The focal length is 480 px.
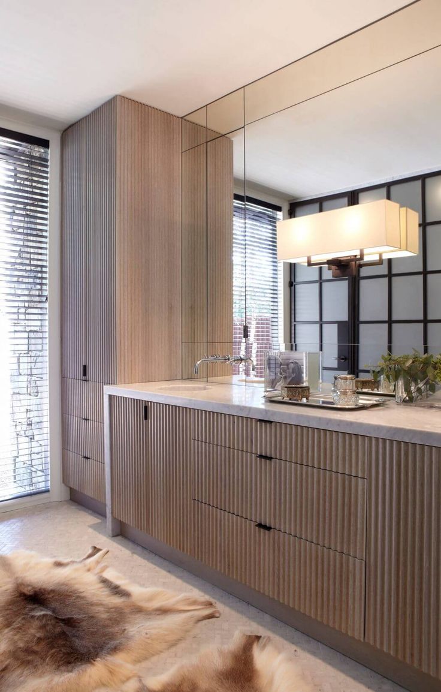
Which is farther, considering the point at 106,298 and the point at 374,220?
the point at 106,298

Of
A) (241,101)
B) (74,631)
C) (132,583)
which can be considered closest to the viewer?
(74,631)

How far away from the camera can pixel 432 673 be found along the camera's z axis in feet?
4.41

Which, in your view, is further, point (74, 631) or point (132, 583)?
point (132, 583)

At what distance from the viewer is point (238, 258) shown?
8.81 ft

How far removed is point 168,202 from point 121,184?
0.34 m

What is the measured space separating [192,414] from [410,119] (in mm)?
1539

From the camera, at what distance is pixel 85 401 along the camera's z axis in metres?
3.00

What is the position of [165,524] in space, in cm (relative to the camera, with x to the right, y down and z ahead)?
(-26, 86, 231)

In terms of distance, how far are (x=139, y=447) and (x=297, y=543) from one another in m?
1.05

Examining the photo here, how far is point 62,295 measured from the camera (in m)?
3.23

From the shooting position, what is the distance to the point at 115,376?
2.75m

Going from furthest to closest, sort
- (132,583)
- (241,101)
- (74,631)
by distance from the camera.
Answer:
1. (241,101)
2. (132,583)
3. (74,631)

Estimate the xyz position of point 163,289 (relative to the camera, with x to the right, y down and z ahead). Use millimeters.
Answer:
(-352, -344, 2957)

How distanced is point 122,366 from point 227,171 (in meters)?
1.26

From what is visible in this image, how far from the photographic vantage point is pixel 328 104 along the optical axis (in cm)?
221

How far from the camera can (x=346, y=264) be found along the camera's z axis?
2.12m

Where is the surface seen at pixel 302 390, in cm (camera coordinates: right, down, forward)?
(34, 18, 200)

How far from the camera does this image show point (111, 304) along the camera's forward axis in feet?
9.10

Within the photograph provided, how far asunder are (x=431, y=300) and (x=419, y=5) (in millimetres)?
1185

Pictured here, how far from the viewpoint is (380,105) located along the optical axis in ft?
6.75

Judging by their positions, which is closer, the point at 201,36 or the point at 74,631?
the point at 74,631

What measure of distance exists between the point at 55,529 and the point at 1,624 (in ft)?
3.09
